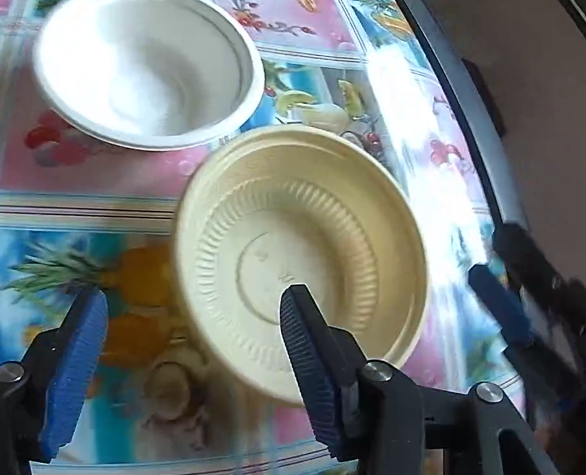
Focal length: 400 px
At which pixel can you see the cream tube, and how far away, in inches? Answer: cream tube not visible
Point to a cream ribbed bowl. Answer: (304, 259)
